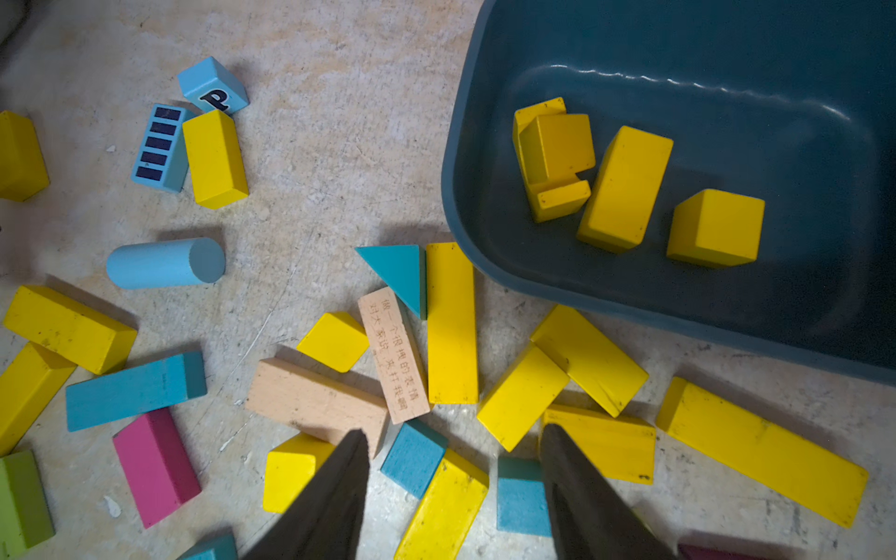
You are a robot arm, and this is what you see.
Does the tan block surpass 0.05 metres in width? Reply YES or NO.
NO.
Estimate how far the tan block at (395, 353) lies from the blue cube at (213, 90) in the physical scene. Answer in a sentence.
The real-world distance between the blue cube and the tan block is approximately 0.213 metres.
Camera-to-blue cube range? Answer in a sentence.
The range from the camera to the blue cube is 0.218 metres.
